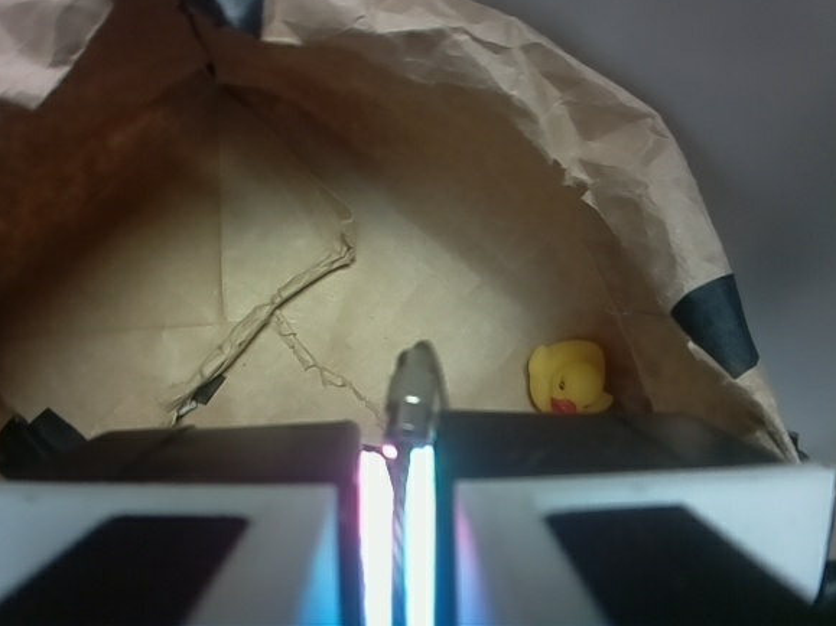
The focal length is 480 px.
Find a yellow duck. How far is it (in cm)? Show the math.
Pixel: (565, 369)
Edges: (530, 377), (604, 377)
Apparent size = 604 - 530 = 74 px
Actual size: about 3.2 cm
Distance = focal length * actual size / apparent size = 480 * 3.2 / 74 = 20.8 cm
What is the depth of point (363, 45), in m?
0.115
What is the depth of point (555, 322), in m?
0.205
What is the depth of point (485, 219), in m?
0.200
